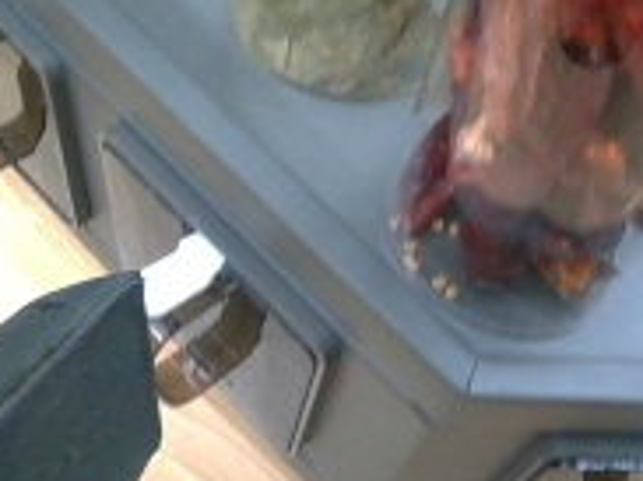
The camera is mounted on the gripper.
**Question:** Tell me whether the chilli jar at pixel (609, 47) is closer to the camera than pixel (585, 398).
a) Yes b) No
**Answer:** a)

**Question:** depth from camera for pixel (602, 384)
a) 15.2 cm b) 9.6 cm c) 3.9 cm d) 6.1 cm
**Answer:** a)

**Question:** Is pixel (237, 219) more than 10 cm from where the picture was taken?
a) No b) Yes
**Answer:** b)

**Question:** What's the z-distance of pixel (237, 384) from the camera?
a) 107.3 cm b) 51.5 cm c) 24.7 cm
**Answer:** c)

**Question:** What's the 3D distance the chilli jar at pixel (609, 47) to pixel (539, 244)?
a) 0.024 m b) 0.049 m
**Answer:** b)

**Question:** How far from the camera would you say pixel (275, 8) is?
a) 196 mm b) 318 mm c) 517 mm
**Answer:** a)

